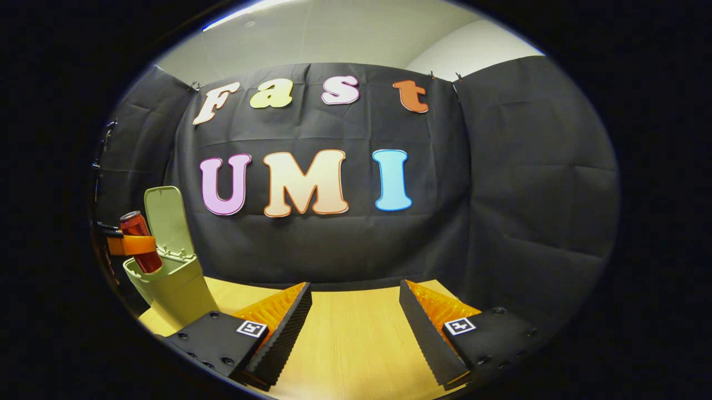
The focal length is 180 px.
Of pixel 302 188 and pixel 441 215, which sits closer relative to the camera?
pixel 302 188

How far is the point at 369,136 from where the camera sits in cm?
74.6

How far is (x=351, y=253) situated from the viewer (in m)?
0.80

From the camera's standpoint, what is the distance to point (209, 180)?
618mm

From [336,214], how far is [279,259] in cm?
34.1

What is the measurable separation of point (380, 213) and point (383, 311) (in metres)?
0.46

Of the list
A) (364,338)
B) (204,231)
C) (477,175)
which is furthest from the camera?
(477,175)

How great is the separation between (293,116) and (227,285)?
90.4 centimetres

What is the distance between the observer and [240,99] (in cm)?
60.6

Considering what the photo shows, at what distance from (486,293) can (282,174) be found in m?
1.26

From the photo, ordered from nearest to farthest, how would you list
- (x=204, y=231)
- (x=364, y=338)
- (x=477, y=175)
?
(x=364, y=338) < (x=204, y=231) < (x=477, y=175)

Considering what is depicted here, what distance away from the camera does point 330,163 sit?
732 millimetres

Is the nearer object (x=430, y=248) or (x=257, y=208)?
(x=257, y=208)

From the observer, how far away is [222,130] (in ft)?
1.98

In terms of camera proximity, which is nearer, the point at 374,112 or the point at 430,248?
the point at 374,112

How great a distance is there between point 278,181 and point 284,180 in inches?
1.03

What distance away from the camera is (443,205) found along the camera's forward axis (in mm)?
837

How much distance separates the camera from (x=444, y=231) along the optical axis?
2.885ft

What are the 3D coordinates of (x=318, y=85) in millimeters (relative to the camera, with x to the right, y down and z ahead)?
(-169, -755, 684)

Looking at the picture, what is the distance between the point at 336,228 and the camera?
0.77 m

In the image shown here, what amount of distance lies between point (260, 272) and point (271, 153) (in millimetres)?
603

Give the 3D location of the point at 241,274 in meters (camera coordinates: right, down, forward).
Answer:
(-0.529, 0.307, 0.718)

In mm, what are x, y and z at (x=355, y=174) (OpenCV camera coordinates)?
(13, -205, 756)
